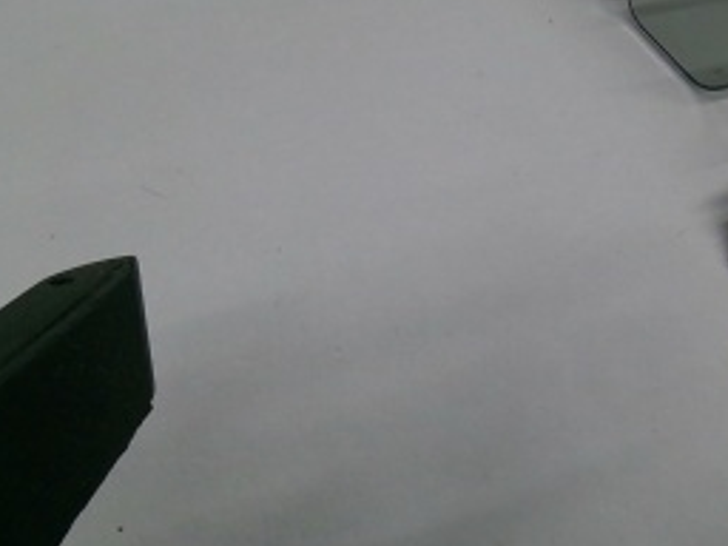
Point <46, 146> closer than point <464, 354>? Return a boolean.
False

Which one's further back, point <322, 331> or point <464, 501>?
Comparing point <464, 501> and point <322, 331>, the more distant object is point <322, 331>.

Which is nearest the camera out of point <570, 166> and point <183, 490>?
Out of point <570, 166> and point <183, 490>, closest to the camera is point <183, 490>.

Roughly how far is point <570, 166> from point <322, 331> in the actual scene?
The Euclidean distance from point <570, 166> to point <322, 331> measures 87 millimetres.

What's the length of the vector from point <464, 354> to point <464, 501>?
As the crow flies, point <464, 354> to point <464, 501> is 33 millimetres.

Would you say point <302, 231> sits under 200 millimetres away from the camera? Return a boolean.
True

